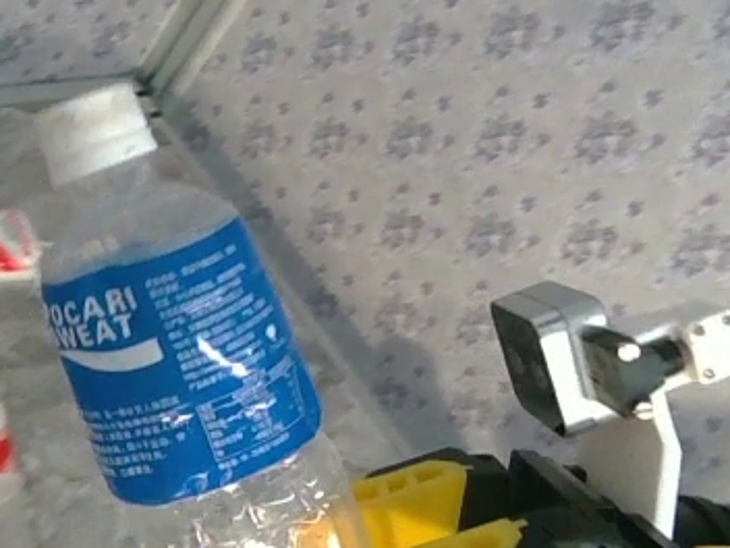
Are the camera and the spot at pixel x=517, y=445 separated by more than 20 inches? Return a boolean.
true
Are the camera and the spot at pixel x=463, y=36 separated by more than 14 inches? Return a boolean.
true
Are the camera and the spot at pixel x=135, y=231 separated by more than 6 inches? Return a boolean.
true
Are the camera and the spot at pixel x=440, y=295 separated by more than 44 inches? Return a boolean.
false
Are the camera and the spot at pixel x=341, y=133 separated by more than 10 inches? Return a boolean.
true
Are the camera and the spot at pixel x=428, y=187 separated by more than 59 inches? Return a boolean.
false
